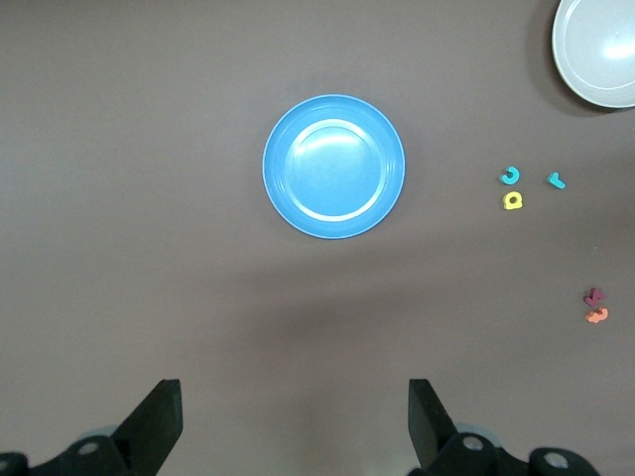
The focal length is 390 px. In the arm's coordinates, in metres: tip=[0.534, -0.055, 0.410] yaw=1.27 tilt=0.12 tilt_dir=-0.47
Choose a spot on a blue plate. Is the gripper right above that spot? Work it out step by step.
Blue plate: at (334, 166)
Going straight down, the gripper lands at: (318, 228)
Error right in the picture ≈ 0.024 m
Error up in the picture ≈ 0.088 m
Picture right, in the arm's axes = (cos(yaw), sin(yaw)) = (cos(1.27), sin(1.27)) = (0.296, 0.955)
Picture up, in the arm's axes = (-sin(yaw), cos(yaw)) = (-0.955, 0.296)
Move = error right × picture right + error up × picture up = 0.024 × (0.296, 0.955) + 0.088 × (-0.955, 0.296) = (-0.077, 0.049) m
Target = tip + move = (0.534, -0.055) + (-0.077, 0.049) = (0.457, -0.006) m
Distance to move = √((-0.077)² + 0.049²) = 0.091 m
Lined up (within 0.02 m)? 0.091 ≥ 0.02, so no
